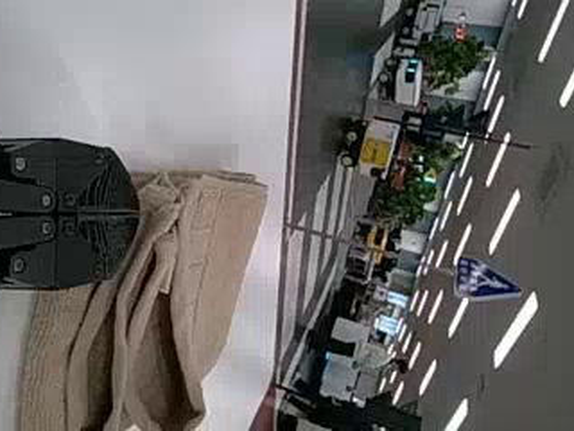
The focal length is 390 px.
Operator: Depth of the point at [208, 234] from the viewer?
Robot: 13.9 inches
Operator: Between the point at [162, 29] and the towel at [219, 261], which is at greater depth?
Robot: the towel at [219, 261]
Operator: Where along the depth axis is the point at [196, 263], counting from the camera?
Robot: 13.9 inches
Operator: What's the range from the camera to the point at [178, 239]?
Robot: 10.9 inches
